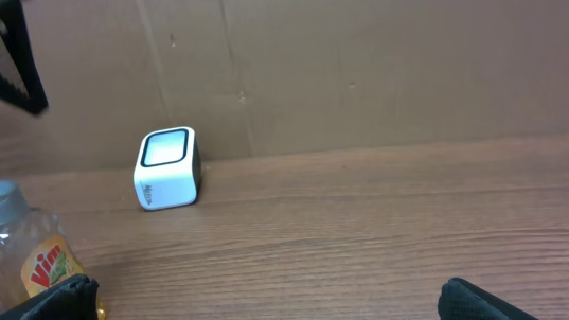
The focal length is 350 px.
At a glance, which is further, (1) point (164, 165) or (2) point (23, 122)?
(2) point (23, 122)

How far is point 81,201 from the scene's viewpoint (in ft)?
1.912

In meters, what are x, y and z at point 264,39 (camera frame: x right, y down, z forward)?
(-0.033, -0.197, 0.567)

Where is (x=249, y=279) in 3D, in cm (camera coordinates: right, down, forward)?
(-3.7, 12.6, 35.9)

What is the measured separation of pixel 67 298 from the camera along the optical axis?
0.260 ft

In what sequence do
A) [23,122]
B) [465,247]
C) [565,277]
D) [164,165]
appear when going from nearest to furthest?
[565,277] < [465,247] < [164,165] < [23,122]

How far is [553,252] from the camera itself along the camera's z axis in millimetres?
336

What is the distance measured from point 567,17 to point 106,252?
0.717m

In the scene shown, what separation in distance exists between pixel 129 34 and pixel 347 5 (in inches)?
14.50

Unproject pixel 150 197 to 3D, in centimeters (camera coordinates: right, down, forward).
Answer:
(-19.9, 5.6, 50.7)

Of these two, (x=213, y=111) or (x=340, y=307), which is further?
(x=213, y=111)

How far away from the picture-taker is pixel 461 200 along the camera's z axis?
0.436m

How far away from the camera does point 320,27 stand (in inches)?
21.60

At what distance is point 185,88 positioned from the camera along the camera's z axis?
618 millimetres

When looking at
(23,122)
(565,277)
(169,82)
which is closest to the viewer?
(565,277)

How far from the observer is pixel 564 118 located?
1.828 feet

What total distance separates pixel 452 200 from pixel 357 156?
0.189 metres

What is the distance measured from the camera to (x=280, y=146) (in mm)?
641

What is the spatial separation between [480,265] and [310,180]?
26.2 cm

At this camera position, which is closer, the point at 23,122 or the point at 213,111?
the point at 213,111

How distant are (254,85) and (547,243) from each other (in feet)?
1.502

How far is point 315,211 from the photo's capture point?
0.457m

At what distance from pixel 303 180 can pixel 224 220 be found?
0.143 m
